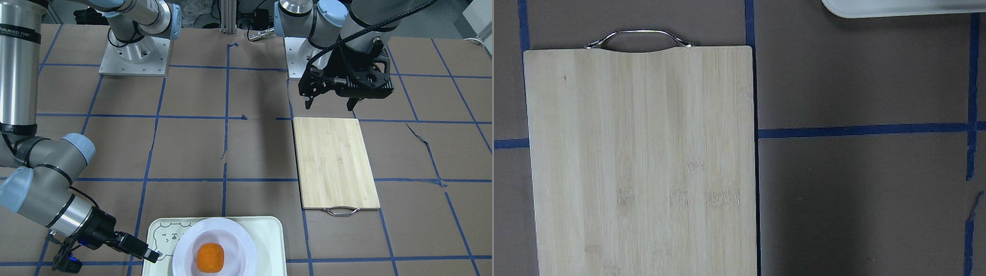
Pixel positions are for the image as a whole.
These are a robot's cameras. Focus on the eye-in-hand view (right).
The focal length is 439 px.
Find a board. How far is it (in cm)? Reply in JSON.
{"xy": [640, 191], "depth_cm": 47.2}
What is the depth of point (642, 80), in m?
0.457
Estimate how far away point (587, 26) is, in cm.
46.4
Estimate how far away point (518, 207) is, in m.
0.484
